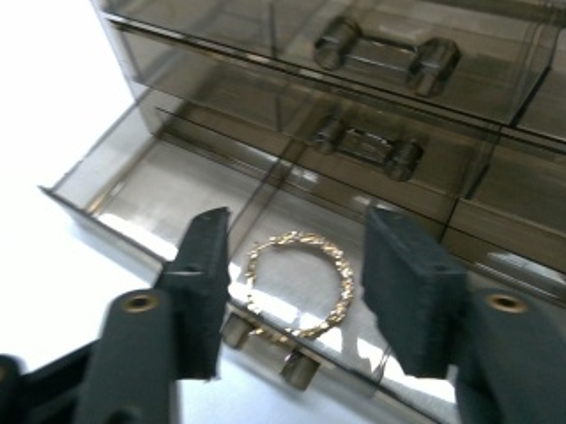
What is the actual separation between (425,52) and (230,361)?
0.120m

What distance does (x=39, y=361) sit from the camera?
0.146 m

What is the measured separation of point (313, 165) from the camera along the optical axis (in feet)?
0.619

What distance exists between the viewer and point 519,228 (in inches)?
6.37

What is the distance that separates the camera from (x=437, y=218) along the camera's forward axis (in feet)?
0.562

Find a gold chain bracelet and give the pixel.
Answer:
(305, 283)

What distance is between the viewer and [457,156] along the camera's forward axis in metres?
0.121

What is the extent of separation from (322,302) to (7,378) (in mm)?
115

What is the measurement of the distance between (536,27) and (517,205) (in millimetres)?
57

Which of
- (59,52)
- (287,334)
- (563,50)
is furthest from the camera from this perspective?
(59,52)

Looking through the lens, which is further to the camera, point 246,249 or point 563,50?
point 246,249

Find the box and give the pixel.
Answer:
(435, 98)

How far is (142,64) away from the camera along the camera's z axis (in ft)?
0.529

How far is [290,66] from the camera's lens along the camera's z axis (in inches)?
4.90

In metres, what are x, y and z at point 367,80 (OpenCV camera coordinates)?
(0.025, -0.039, 0.115)

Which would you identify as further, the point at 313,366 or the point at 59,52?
the point at 59,52

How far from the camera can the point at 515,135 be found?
0.349ft

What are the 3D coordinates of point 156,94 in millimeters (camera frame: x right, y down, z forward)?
(-61, -57, 182)

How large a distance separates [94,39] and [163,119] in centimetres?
11.9
